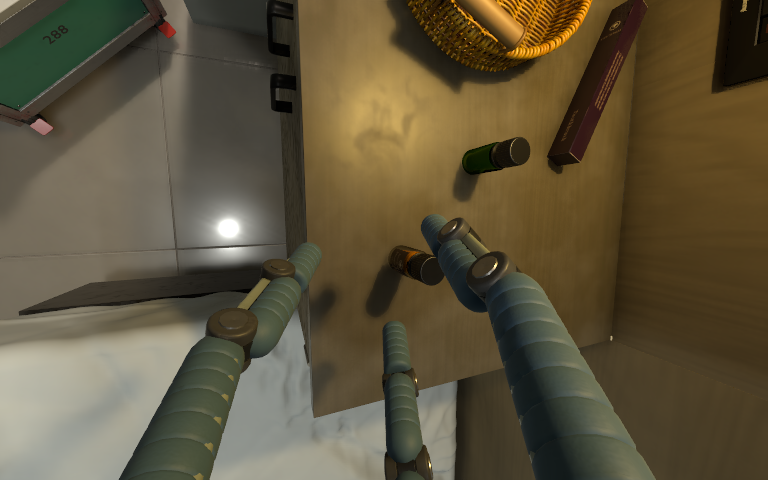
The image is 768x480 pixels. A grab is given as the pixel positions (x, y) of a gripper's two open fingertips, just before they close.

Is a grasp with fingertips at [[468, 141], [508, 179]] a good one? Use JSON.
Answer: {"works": true}

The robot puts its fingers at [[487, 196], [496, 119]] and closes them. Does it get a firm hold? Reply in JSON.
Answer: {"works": true}

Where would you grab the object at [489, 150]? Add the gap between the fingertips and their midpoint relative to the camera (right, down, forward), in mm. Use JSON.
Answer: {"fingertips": [[488, 131], [495, 182]], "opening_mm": 45, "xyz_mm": [97, -74, 252]}

